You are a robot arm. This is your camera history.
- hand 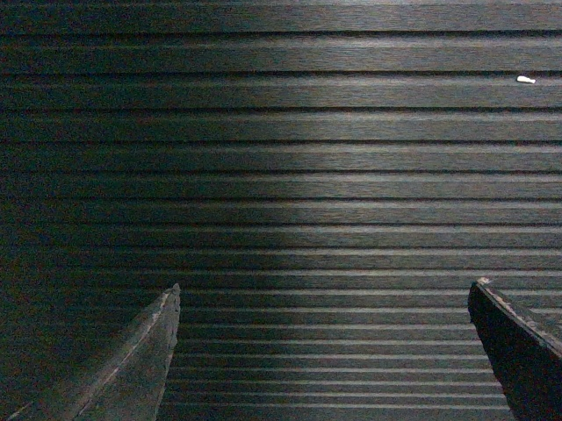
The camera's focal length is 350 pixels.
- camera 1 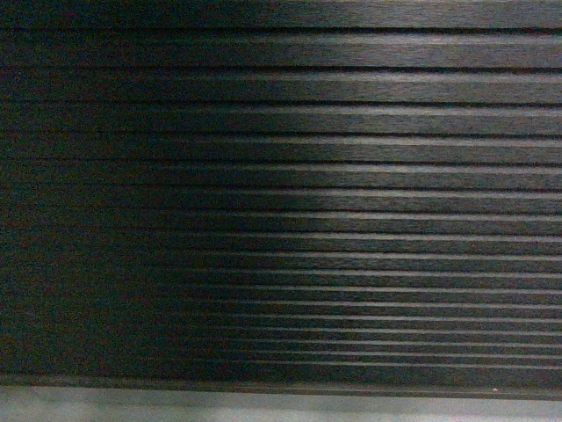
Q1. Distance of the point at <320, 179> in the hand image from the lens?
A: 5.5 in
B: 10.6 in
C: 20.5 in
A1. B: 10.6 in

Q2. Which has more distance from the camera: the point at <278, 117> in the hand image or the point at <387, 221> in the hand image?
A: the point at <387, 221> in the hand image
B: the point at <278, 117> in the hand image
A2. A: the point at <387, 221> in the hand image

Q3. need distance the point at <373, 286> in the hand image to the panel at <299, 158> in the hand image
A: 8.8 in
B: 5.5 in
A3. B: 5.5 in

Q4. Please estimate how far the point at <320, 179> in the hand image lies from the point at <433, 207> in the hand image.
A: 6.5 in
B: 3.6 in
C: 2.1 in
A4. B: 3.6 in

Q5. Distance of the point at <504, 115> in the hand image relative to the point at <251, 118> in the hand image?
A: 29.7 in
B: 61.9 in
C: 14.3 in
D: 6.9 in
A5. D: 6.9 in

